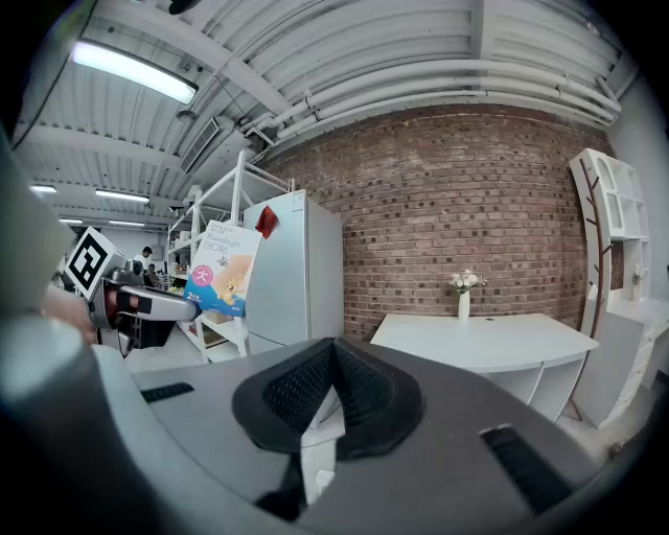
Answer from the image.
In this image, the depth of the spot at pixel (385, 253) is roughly 35.0 in.
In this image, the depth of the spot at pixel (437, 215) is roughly 29.3 in.
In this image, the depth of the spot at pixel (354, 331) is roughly 39.1 in.
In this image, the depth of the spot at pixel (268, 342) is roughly 26.8 in.
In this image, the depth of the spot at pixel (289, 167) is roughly 47.5 in.
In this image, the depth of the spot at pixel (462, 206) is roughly 26.7 in.
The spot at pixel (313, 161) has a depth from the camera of 42.9 in.
